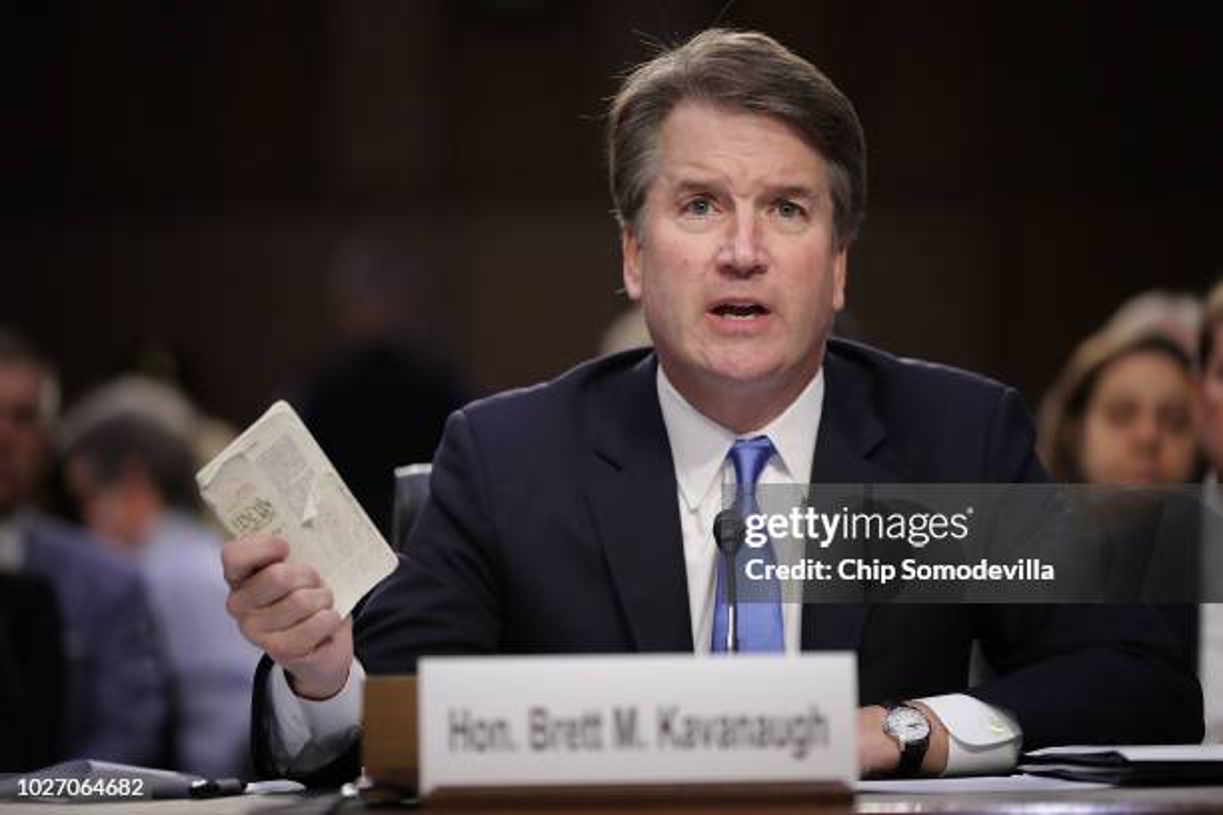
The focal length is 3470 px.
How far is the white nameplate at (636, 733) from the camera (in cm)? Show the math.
Endpoints: (416, 727), (856, 722)
Real size ≈ 36.8 cm
Size in the image = √((856 - 416)² + (727 - 722)²) = 440 px
Depth = focal length · real size / size in the image = 3470 · 36.8 / 440 = 290.2 cm
